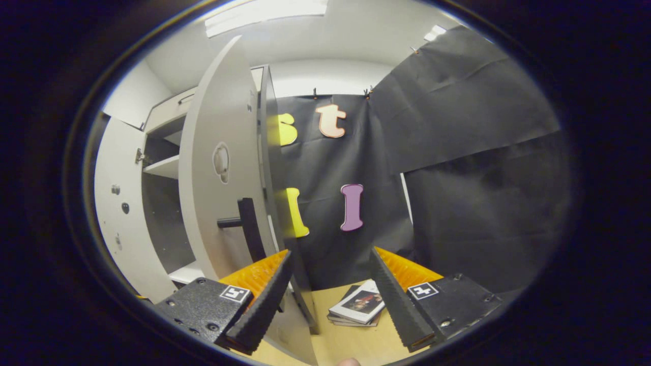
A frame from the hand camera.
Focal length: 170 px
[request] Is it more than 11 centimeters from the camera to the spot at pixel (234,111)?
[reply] yes
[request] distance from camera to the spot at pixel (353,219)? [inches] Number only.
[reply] 35.8
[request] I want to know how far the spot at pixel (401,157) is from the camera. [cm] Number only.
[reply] 81.0
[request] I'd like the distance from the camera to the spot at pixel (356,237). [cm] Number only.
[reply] 90.3
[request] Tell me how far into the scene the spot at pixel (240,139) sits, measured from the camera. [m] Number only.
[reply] 0.234
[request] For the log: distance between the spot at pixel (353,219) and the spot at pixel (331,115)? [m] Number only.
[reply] 0.758
